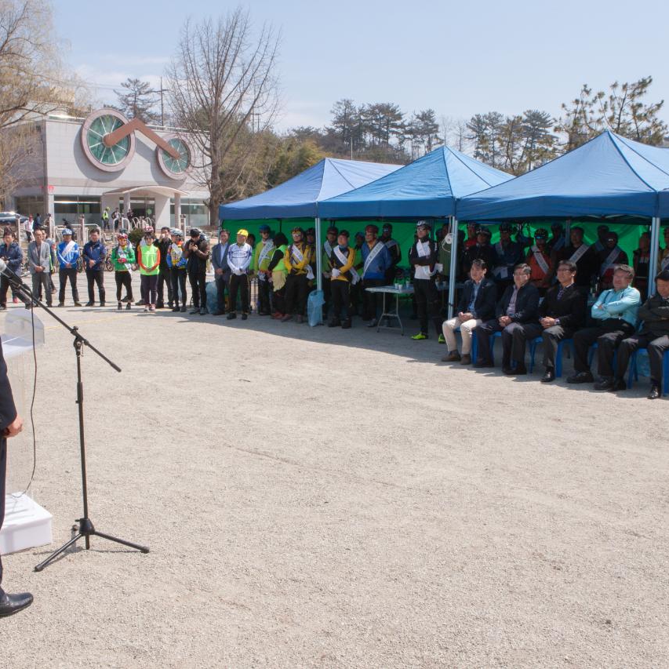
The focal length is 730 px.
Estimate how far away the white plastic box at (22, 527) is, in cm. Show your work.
Opposite edges: (18, 492), (18, 552)
Physical span ≈ 32.0 cm
Span in the image = 552 − 492 = 60 px
Depth = focal length × physical span ÷ span in the image = 730 × 32.0 ÷ 60 = 389.3 cm
